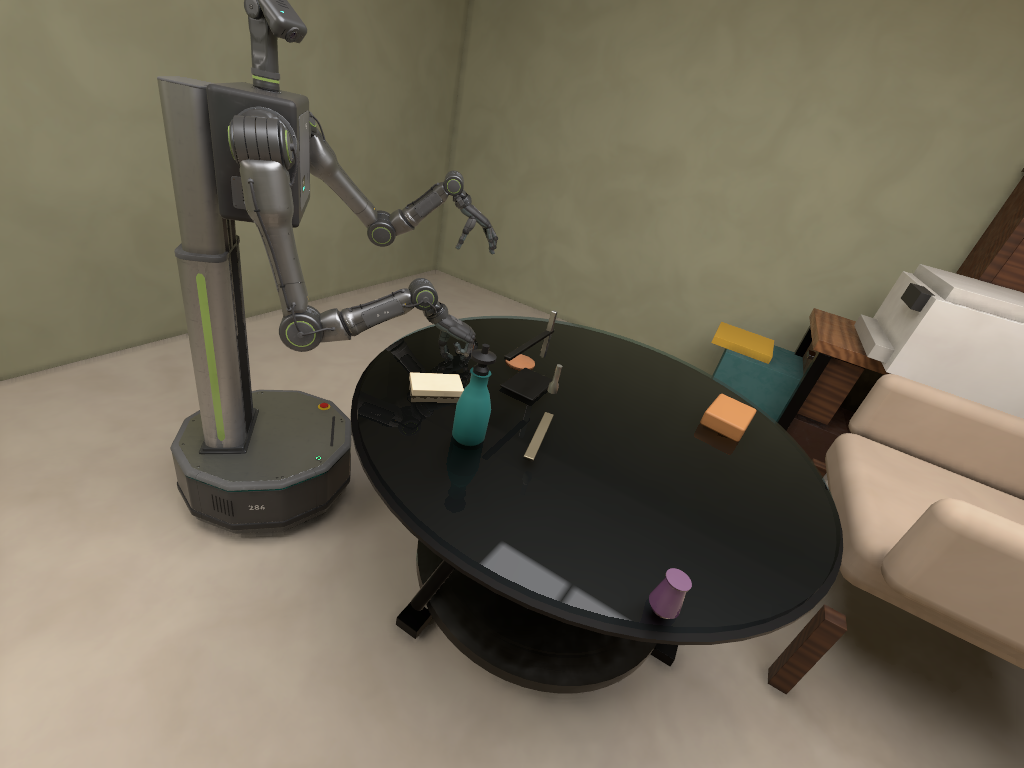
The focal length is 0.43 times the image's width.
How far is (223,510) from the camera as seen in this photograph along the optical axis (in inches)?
59.95

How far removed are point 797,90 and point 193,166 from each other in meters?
3.179

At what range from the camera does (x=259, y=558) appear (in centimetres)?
156.0

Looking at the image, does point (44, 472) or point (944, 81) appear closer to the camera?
point (44, 472)

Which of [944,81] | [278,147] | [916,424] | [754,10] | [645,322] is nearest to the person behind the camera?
[278,147]

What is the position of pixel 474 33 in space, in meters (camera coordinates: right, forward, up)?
(-0.284, 3.533, 2.652)

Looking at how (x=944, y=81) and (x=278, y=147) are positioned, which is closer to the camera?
(x=278, y=147)

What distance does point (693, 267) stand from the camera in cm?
337.4

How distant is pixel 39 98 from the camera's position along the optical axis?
5.847 feet

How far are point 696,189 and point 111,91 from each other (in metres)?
3.187

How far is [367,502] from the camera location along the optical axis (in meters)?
1.860

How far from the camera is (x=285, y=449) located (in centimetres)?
165.3

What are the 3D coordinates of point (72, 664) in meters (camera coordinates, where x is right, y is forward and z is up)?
(-1.133, 1.204, -0.723)

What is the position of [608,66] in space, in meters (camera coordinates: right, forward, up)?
(0.658, 3.183, 2.164)

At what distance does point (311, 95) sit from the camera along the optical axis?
106.72 inches

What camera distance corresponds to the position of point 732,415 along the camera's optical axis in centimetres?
141.1

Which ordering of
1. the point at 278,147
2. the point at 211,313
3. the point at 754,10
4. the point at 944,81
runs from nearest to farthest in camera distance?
1. the point at 278,147
2. the point at 211,313
3. the point at 944,81
4. the point at 754,10

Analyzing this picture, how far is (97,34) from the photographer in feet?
6.063

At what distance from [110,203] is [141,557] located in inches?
63.98

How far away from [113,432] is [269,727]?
4.644 feet

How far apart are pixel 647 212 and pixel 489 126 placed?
1.460 metres

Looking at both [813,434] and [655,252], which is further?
[655,252]

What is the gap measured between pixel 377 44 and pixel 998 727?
4365mm
